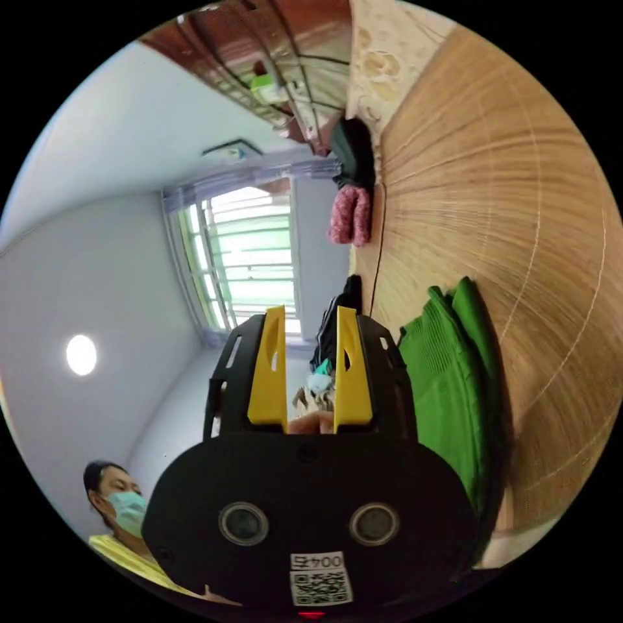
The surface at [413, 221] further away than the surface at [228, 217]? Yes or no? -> No.
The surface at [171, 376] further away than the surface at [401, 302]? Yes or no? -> Yes.
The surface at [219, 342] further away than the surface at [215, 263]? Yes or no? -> Yes.
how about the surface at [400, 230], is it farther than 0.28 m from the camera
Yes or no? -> Yes.
